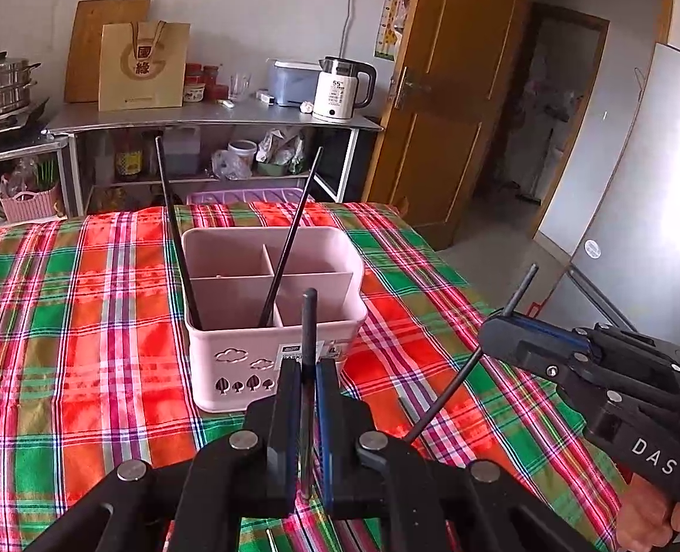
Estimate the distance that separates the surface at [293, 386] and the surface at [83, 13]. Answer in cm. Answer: 158.4 centimeters
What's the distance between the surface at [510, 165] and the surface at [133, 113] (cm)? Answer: 348.6 centimeters
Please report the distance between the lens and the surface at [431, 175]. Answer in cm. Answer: 167.3 centimeters
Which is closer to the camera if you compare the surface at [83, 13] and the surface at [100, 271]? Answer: The surface at [100, 271]
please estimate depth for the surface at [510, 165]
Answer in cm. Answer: 335.0 centimeters
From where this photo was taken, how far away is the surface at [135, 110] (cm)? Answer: 100.5 centimeters
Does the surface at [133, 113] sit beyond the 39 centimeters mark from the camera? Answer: Yes
